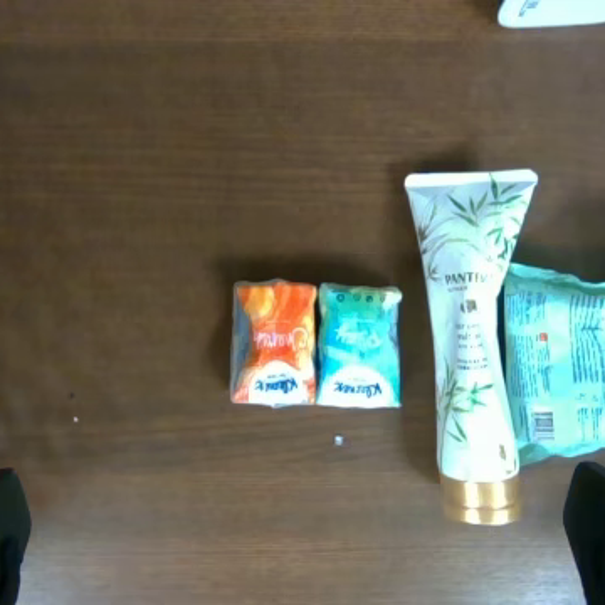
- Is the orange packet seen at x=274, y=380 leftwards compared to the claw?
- Yep.
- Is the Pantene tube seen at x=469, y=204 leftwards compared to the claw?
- Nope.
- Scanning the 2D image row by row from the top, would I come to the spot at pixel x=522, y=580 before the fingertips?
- Nope.
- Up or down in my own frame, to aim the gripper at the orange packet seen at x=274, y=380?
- Move down.
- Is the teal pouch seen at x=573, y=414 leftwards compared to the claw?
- Nope.
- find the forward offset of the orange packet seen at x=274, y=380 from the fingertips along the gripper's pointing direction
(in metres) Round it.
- 0.20 metres.
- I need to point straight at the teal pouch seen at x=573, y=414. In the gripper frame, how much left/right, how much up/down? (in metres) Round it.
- Shift 0.17 metres to the right and 0.13 metres down.
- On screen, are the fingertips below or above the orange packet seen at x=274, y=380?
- In the 2D image, the fingertips are below the orange packet seen at x=274, y=380.
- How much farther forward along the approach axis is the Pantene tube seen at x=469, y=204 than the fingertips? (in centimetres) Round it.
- Around 25 centimetres to go.
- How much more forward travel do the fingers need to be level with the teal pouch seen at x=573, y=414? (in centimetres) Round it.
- Roughly 20 centimetres ahead of the tips.
